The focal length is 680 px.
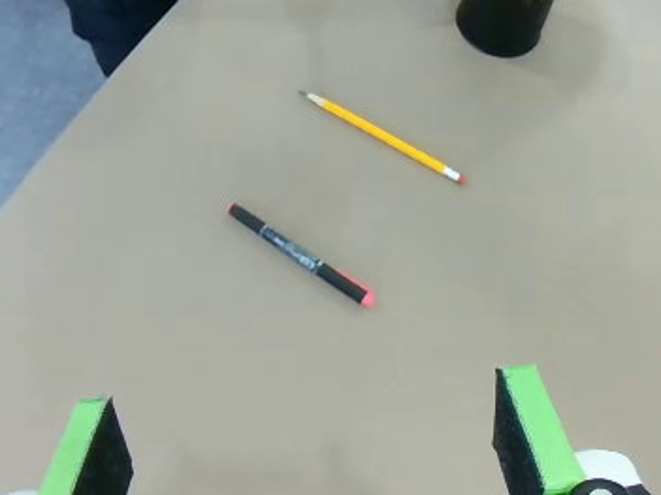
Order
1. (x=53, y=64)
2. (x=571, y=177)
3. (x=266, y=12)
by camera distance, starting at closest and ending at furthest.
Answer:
(x=571, y=177) → (x=266, y=12) → (x=53, y=64)

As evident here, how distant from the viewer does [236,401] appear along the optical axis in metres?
0.492

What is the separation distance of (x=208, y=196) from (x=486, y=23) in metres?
0.283

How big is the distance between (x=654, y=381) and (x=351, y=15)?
415 millimetres

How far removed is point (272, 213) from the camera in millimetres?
542

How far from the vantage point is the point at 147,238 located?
21.00 inches

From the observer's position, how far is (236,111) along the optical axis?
1.876 feet

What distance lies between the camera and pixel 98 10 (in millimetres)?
818

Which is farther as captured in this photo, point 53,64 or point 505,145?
point 53,64

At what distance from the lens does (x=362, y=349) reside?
0.508 meters

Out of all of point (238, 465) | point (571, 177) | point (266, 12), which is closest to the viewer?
point (238, 465)

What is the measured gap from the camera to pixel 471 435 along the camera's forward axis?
48.7cm

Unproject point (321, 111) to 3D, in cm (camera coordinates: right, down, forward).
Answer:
(-0.8, -11.5, 57.2)

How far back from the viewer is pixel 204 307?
51.5 cm

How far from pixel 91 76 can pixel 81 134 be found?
1.221 meters

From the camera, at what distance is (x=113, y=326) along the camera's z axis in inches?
20.04

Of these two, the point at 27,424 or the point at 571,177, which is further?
the point at 571,177

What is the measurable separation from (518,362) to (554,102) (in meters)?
0.236

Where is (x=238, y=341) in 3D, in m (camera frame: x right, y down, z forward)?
(-0.069, 0.071, 0.507)

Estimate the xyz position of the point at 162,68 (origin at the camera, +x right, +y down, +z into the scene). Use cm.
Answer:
(-15.0, -16.0, 58.5)

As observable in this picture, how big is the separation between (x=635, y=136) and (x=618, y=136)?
1.7 cm

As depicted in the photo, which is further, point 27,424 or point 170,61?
point 170,61

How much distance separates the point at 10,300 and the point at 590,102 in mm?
531
